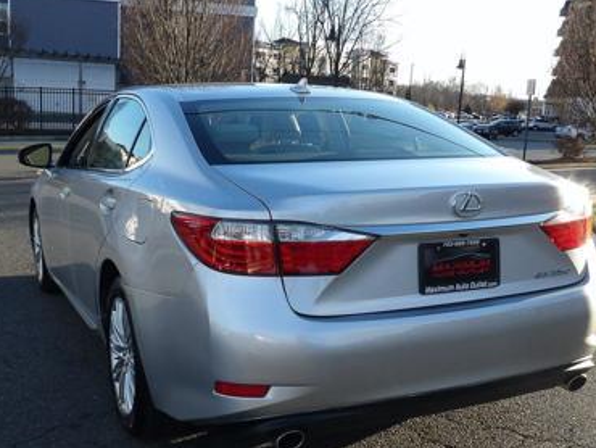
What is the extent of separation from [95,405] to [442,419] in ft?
5.88

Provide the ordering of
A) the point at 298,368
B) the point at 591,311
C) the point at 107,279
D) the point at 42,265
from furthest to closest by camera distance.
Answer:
the point at 42,265 → the point at 107,279 → the point at 591,311 → the point at 298,368

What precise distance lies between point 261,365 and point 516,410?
1823mm

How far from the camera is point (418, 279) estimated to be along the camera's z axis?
2810mm

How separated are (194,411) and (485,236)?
1.31m

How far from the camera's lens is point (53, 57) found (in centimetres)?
3962

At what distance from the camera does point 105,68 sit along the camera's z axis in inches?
1640

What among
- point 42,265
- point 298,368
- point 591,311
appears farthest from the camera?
point 42,265

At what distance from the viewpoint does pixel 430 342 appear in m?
2.76

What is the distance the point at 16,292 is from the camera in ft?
20.3

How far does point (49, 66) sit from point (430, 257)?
1608 inches

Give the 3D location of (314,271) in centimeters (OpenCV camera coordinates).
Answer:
(6, 17, 267)

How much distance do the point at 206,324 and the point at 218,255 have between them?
0.25 m

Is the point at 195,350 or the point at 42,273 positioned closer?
the point at 195,350

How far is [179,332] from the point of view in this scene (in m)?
2.86

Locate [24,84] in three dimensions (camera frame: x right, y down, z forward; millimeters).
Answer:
(-14238, -7228, 40108)

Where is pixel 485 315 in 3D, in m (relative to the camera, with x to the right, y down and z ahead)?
(0.71, 0.35, 2.87)

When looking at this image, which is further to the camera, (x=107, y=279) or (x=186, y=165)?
(x=107, y=279)

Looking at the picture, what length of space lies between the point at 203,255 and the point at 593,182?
16.3 meters

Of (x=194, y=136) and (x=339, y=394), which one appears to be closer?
(x=339, y=394)

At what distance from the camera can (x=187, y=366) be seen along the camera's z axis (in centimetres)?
284

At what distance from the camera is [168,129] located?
3.52 m

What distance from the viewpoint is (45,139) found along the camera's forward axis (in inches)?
1105
